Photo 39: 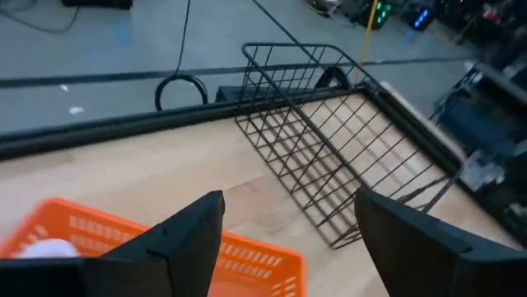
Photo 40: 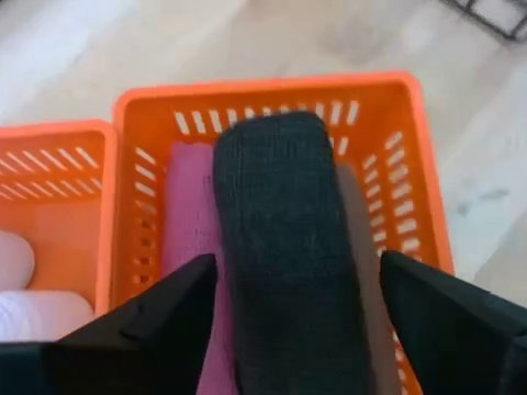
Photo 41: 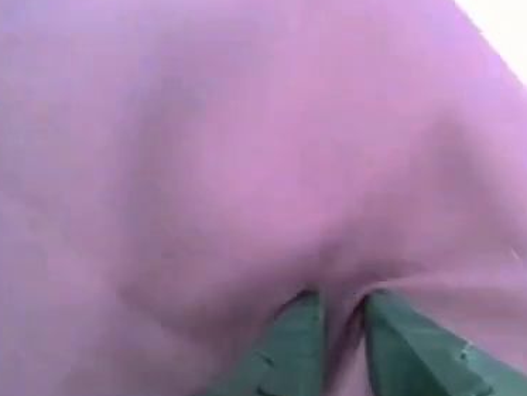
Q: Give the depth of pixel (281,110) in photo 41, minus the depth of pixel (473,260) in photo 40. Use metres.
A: -0.042 m
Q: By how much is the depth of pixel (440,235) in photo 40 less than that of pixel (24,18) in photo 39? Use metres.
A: 1.483 m
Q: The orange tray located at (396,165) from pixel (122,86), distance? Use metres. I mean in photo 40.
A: 0.153 m
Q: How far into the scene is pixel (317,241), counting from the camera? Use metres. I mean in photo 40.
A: 0.108 m
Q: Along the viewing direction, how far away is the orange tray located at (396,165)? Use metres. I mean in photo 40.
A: 0.137 m
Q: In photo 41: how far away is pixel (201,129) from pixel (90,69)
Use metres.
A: 0.032 m
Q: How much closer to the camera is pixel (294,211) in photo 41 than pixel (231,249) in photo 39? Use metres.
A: 0.123 m
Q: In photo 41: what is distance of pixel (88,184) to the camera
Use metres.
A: 0.118 m
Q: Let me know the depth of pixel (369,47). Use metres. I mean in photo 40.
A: 0.200 m
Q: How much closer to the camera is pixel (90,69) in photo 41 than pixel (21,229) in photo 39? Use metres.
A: 0.060 m
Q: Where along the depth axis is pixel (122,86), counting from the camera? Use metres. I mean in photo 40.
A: 0.200 m
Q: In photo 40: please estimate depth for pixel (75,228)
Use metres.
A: 0.178 m
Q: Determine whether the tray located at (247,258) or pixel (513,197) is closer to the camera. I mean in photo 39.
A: the tray located at (247,258)
